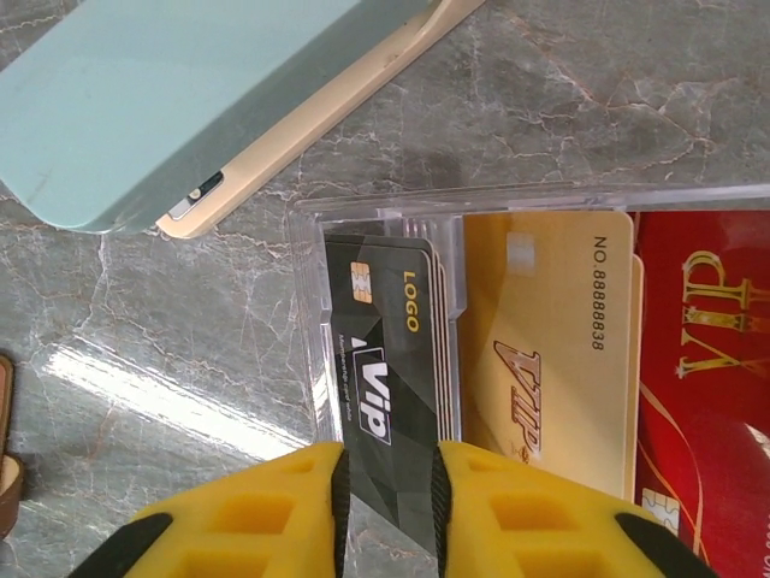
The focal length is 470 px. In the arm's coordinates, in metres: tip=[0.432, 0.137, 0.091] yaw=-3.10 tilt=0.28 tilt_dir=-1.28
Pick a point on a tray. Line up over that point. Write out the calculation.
Tray: pixel (308, 337)
Going straight down, the gripper lands at: (399, 396)
Error right in the picture ≈ -0.034 m
Error up in the picture ≈ 0.003 m
Picture right, in the arm's axes = (cos(yaw), sin(yaw)) = (cos(-3.10), sin(-3.10)) = (-0.999, -0.042)
Picture up, in the arm's axes = (-sin(yaw), cos(yaw)) = (0.042, -0.999)
Move = error right * picture right + error up * picture up = -0.034 * (-0.999, -0.042) + 0.003 * (0.042, -0.999) = (0.034, -0.002) m
Target = tip + move = (0.432, 0.137) + (0.034, -0.002) = (0.466, 0.135) m
Length of the move = sqrt(0.034^2 + (-0.002)^2) = 0.034 m
Already lined up (within 0.02 m)? 0.034 >= 0.02, so no
